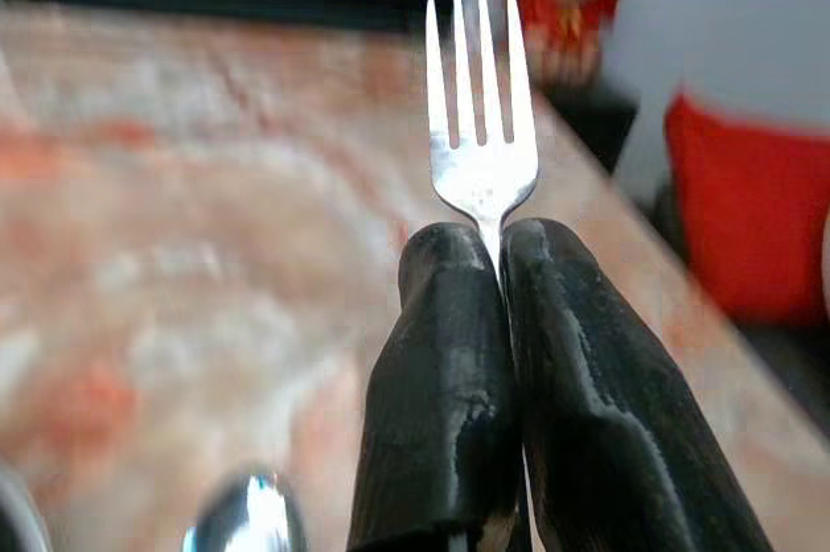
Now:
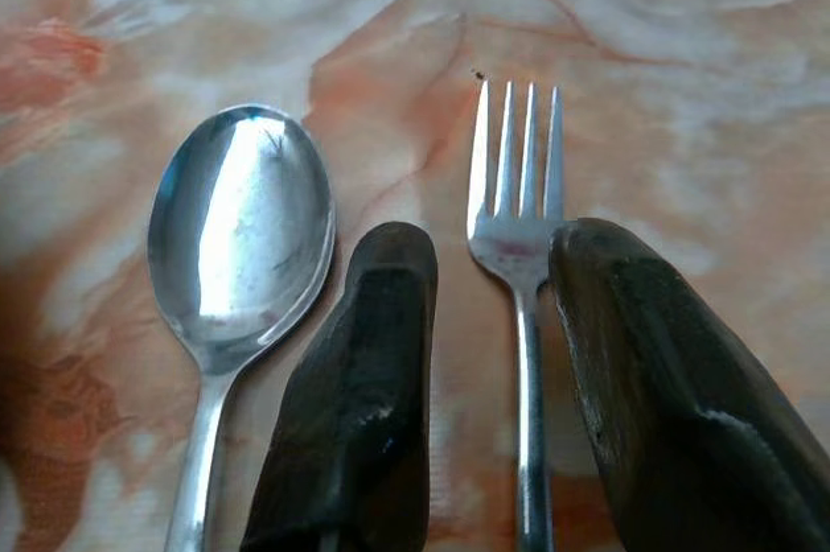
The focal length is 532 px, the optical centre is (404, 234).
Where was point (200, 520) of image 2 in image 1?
out of view
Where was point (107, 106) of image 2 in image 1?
[141, 452]
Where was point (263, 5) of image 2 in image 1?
[258, 358]
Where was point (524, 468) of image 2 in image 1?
out of view
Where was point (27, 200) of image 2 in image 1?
[78, 544]
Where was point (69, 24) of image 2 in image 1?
[113, 373]
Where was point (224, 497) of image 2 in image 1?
out of view
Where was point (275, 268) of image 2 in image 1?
out of view
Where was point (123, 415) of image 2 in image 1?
out of view
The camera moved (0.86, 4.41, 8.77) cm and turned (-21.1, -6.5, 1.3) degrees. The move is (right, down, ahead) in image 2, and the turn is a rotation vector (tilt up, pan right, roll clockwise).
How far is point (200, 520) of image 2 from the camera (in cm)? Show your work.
Match in image 1: out of view, so can't triangulate
Estimated depth ≈ 9.1 cm
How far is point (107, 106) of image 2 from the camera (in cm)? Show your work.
Match in image 1: (141, 452)
Lens distortion: small
Corrected for the turn = (141, 452) rotated by (21.1, 6.5, -1.3) degrees = (231, 245)
Disparity in y = 245 - 106 = 139 px
Pixels from centre = 245 - 234 = 11 px
Depth = (focal length × move down - pixels from centre × move ahead) / disparity = (532 × 4.41 - 11 × 8.77) / 139 = (2346.12 - 96.47) / 139 = 2249.65 / 139 = 16.2 cm
